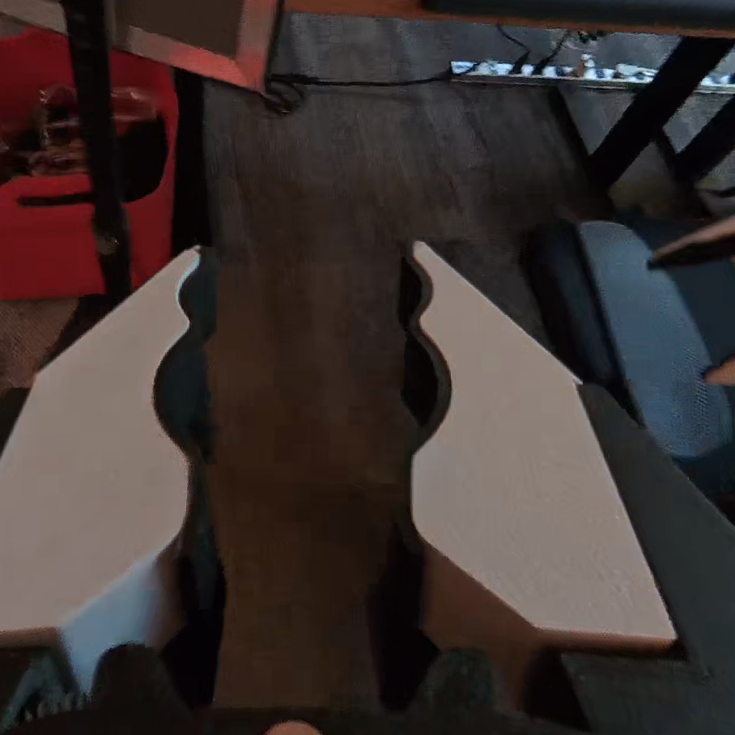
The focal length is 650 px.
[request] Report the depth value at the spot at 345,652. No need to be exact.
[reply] Around 105 cm.
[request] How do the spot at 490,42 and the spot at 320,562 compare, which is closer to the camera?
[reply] The spot at 320,562 is closer to the camera.
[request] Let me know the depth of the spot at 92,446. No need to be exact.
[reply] Estimated at 8 cm.
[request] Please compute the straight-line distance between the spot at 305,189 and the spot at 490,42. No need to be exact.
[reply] Close to 81 cm.
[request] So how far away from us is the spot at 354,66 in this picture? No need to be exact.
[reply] 164 cm.
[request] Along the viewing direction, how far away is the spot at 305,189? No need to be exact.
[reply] Looks like 142 cm.
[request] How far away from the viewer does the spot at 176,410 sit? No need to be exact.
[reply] The camera is 10 cm from the spot at 176,410.
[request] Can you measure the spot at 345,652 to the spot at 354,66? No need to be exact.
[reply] The distance is about 135 cm.
